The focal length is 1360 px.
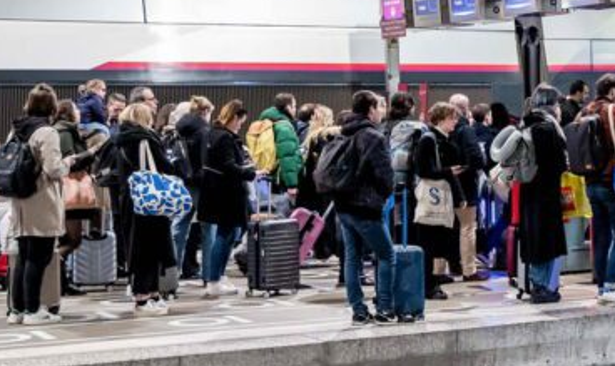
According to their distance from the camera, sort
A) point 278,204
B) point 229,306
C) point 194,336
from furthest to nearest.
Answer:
1. point 278,204
2. point 229,306
3. point 194,336

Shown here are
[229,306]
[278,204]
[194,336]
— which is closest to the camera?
[194,336]

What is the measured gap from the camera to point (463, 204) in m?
12.6

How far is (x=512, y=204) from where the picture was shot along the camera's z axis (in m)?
12.0

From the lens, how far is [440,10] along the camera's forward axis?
14.3 m

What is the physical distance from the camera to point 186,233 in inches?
517

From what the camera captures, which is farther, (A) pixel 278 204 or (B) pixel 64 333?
(A) pixel 278 204

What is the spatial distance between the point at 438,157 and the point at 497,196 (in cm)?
245

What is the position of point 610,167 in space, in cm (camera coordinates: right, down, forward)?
(244, -11, 1081)

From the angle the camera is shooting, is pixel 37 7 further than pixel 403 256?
Yes

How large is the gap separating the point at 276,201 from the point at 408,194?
12.5 ft

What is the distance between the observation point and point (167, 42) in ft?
58.1

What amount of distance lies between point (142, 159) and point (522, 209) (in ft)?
10.0

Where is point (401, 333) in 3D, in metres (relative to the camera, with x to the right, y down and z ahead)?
(0.65, 1.03, 9.39)

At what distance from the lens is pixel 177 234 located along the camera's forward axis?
13.1 m

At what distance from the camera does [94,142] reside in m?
12.5

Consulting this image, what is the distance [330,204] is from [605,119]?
3983 mm

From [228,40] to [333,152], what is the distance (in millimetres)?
8386

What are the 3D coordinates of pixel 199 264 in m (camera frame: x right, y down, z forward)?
(-1.15, 0.88, 14.95)

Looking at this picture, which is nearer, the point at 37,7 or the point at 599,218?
the point at 599,218

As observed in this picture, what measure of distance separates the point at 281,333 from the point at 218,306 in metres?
2.11

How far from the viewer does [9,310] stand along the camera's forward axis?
11126 mm

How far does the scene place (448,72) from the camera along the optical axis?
19.6 meters
